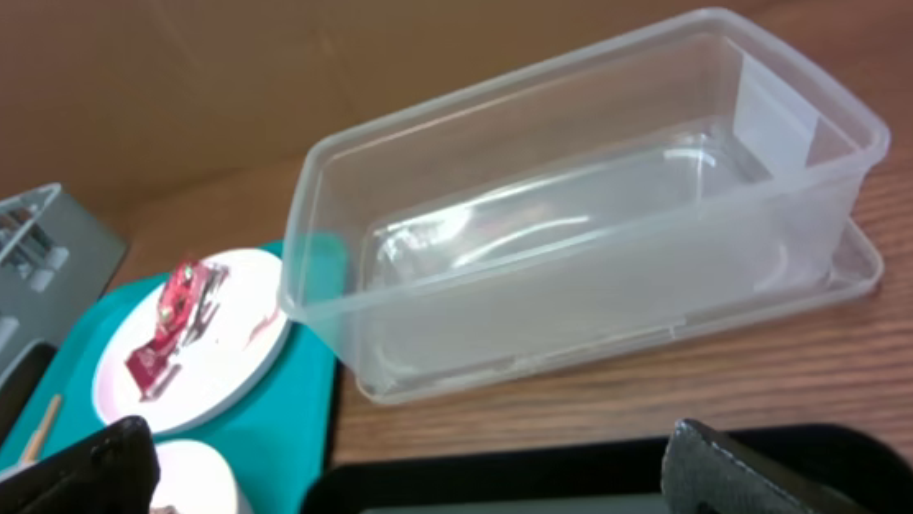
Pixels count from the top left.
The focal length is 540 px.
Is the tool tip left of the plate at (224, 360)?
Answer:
No.
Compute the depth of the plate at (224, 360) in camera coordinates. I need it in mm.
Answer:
433 mm.
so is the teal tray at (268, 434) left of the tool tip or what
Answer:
Yes.
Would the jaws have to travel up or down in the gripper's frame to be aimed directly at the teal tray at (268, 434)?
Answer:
Down.
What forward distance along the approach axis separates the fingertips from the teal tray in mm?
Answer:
211 mm.
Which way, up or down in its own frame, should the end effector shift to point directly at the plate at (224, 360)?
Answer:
Down.
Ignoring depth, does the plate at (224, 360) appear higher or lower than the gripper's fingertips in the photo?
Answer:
Higher.
